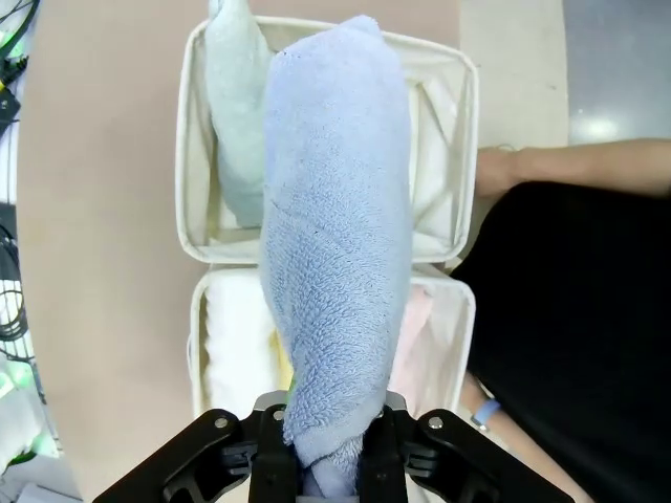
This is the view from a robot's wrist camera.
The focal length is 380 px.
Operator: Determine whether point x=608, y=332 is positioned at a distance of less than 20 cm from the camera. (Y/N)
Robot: N
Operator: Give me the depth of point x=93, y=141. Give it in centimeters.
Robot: 38.9 cm
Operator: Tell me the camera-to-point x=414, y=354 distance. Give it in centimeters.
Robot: 45.4 cm
